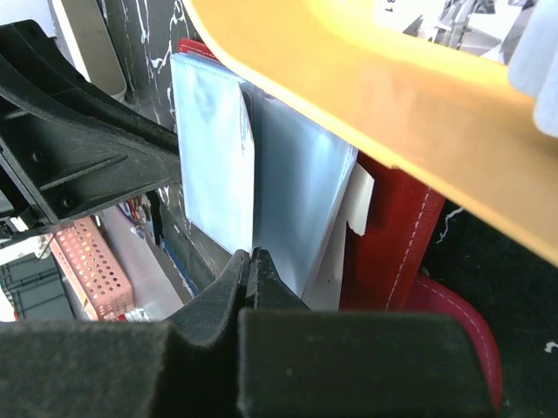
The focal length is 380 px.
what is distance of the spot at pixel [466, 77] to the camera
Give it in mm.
Roughly 78 millimetres.
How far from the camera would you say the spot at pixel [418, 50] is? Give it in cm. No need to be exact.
Estimated at 9 centimetres.
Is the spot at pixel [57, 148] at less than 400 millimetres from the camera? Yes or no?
Yes
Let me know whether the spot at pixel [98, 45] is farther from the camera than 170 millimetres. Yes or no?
Yes
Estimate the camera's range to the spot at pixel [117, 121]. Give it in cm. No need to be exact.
22 centimetres, roughly.
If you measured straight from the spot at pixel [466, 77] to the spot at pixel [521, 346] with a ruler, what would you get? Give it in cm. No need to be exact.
They're about 7 centimetres apart.
